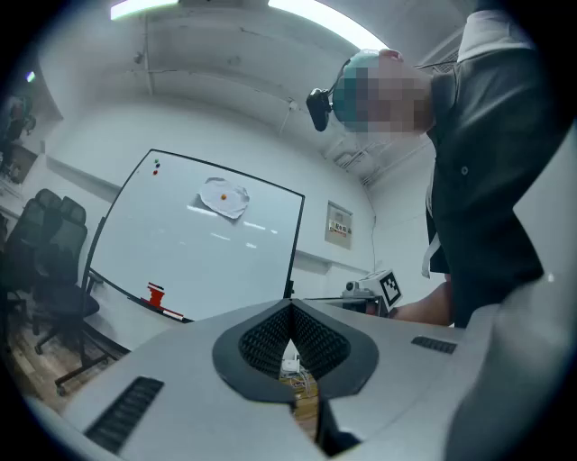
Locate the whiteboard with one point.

181,262

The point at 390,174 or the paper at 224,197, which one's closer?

the paper at 224,197

